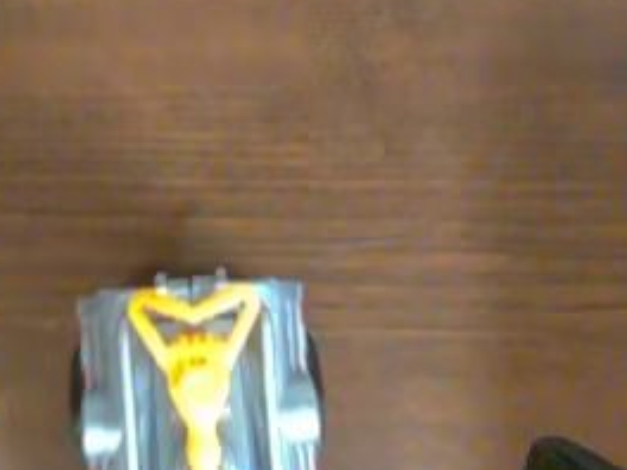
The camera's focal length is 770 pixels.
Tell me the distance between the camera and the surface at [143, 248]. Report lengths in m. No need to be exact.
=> The surface at [143, 248] sits about 0.22 m away.
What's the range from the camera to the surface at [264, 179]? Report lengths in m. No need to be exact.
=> Roughly 0.22 m.
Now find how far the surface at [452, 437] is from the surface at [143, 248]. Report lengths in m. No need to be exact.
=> Roughly 0.10 m.
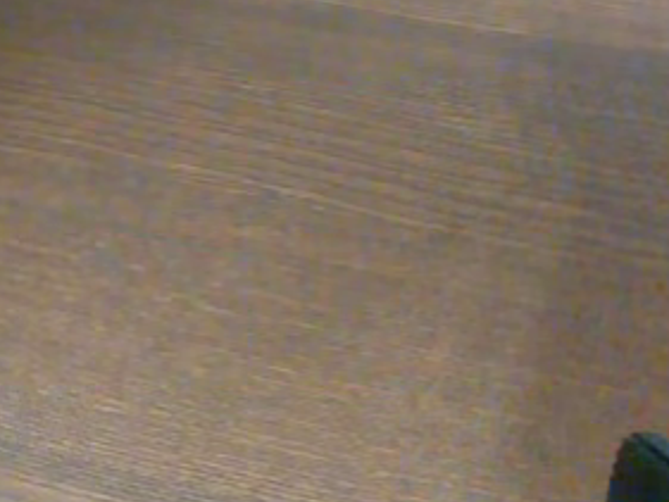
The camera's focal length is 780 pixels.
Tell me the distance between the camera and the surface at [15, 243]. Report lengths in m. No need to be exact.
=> The surface at [15, 243] sits about 0.35 m away.
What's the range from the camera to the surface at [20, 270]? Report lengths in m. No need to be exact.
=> Roughly 0.34 m.
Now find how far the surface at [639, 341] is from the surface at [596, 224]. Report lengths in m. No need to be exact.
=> Roughly 0.05 m.
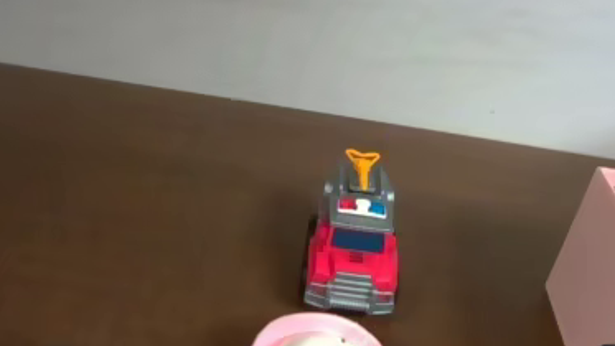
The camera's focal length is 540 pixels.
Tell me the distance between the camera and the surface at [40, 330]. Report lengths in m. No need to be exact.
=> The surface at [40, 330] sits about 0.30 m away.
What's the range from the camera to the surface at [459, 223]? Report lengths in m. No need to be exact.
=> Roughly 0.45 m.
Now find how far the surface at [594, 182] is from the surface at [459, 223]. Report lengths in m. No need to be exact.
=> Roughly 0.13 m.
